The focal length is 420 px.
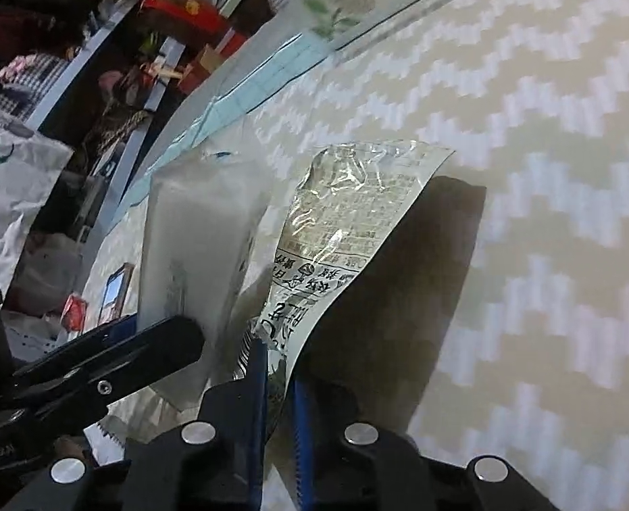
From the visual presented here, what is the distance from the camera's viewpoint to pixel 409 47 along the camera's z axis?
190mm

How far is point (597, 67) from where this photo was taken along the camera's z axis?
10.1 centimetres

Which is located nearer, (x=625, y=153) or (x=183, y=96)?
(x=625, y=153)

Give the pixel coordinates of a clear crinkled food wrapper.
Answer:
(346, 220)

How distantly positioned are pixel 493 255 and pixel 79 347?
20.0 centimetres

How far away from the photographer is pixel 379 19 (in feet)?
0.707

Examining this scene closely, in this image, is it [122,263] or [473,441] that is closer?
[473,441]

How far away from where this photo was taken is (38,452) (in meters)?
0.102

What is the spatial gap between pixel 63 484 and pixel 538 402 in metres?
0.102

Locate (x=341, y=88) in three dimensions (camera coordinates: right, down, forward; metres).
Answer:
(0.017, -0.095, 0.226)

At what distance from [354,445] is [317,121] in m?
0.192

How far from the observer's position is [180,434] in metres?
0.077

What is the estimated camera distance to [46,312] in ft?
2.968

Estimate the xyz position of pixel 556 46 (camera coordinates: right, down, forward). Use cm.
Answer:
(8.8, -7.3, 11.7)

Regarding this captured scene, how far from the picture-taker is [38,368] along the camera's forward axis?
17.6 centimetres

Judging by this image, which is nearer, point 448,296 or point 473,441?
point 473,441

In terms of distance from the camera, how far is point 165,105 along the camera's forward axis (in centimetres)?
155.5

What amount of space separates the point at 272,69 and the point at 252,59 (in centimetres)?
11.6
